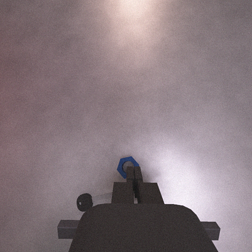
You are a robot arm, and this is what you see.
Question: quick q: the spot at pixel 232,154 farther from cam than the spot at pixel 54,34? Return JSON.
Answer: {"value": false}

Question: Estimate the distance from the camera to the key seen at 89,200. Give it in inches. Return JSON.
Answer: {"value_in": 7.6}

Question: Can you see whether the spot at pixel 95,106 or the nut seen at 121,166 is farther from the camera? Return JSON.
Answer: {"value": "spot at pixel 95,106"}

